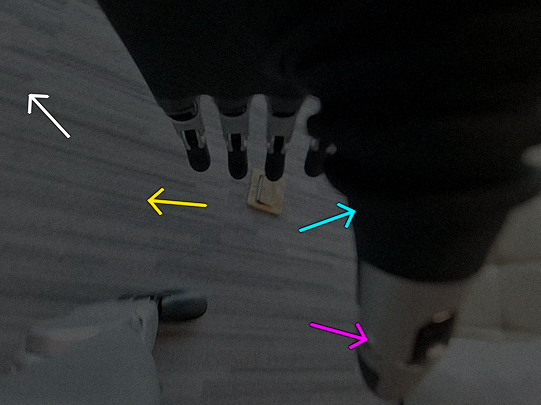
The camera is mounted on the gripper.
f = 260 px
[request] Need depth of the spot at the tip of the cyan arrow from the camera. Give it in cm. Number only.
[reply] 6.0
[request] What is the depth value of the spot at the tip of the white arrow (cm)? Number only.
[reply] 52.8
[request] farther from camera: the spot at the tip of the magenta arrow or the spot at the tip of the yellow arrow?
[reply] spot at the tip of the yellow arrow
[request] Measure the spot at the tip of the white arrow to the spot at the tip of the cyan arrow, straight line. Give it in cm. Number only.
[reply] 73.3
